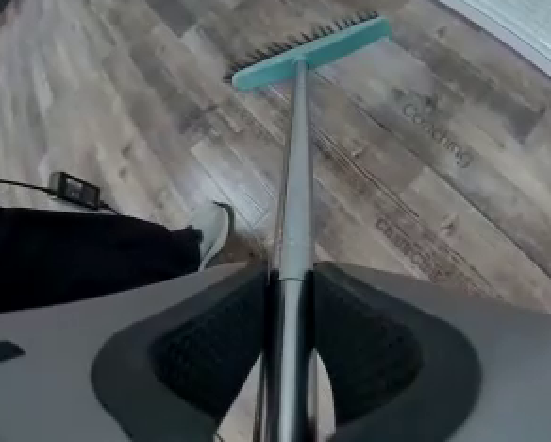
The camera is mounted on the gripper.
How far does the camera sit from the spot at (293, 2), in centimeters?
65.5 cm
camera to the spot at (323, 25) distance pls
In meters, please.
0.630 m
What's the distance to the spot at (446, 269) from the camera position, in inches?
22.2 in
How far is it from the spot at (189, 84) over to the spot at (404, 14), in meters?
0.647 m
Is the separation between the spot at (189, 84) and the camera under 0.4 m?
no
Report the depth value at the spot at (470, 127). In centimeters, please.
54.1 cm
